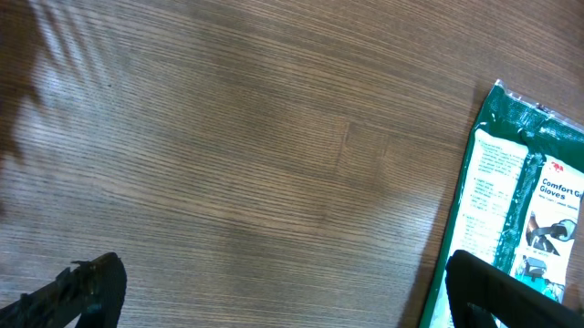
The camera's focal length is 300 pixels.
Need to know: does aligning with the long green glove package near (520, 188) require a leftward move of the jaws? no
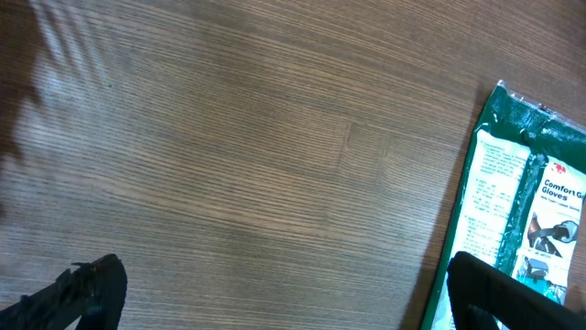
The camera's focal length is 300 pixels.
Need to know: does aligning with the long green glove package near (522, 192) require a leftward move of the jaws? no
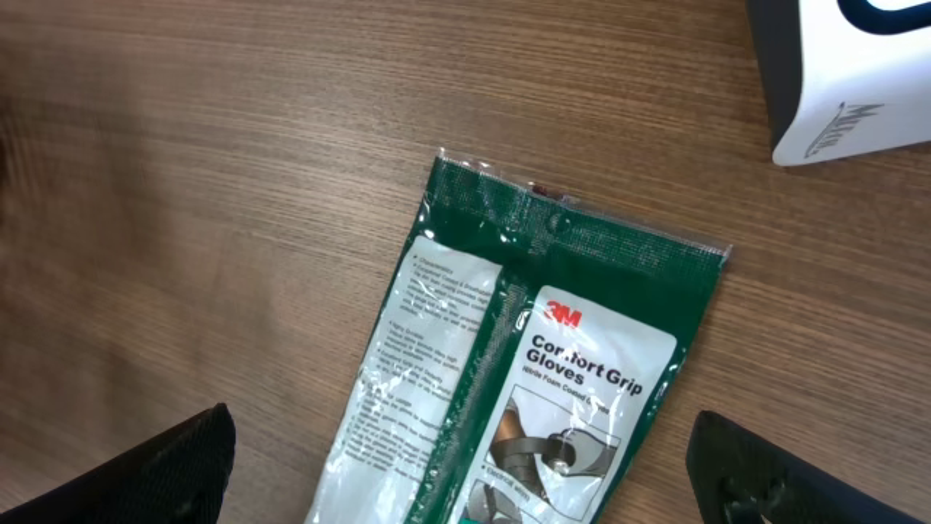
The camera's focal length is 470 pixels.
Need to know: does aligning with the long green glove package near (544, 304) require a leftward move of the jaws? no
